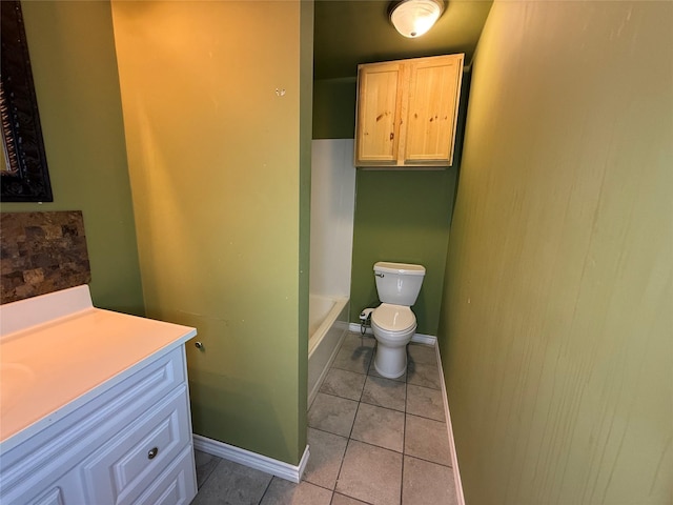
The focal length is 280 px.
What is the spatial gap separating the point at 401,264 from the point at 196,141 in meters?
1.90

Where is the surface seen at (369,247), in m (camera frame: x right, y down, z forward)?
(0.32, -0.05, 2.69)

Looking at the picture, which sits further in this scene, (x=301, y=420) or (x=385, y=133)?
(x=385, y=133)

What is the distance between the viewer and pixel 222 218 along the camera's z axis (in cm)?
121

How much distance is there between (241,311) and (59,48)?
121 centimetres

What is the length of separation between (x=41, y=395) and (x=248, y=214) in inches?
31.2

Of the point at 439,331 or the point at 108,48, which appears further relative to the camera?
the point at 439,331

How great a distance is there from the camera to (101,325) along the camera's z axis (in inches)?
41.5

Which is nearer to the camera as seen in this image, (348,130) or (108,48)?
(108,48)

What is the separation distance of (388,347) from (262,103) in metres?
1.82

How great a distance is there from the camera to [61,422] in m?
0.67

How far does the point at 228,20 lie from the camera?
3.44 feet

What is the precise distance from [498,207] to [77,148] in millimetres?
1699

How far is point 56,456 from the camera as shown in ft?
2.22

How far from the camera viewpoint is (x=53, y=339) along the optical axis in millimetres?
958

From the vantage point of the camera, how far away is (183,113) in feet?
3.82

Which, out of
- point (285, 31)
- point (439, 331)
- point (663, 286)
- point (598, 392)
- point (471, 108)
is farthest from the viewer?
point (439, 331)

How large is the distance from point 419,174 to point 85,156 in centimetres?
218

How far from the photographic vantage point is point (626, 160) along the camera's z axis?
47cm

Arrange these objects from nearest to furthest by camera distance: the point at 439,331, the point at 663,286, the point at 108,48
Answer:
the point at 663,286, the point at 108,48, the point at 439,331

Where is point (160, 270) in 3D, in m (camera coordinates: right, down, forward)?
(-0.86, 0.09, 1.36)

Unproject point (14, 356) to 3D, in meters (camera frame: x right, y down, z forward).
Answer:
(-1.00, 0.32, 0.86)

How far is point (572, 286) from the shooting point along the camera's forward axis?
0.59 metres
